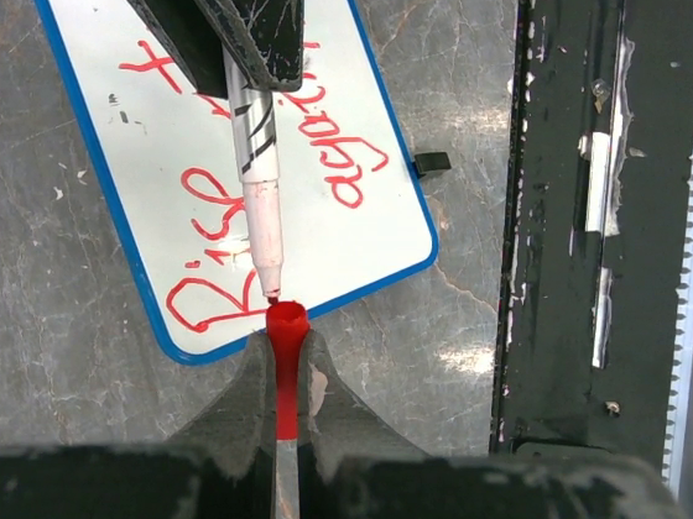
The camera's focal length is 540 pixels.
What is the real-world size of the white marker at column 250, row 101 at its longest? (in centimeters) About 5.1 cm.
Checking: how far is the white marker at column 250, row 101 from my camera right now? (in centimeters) 11.8 cm, roughly.
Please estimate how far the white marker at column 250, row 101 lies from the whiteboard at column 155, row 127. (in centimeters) Straight line: 17.3 cm.
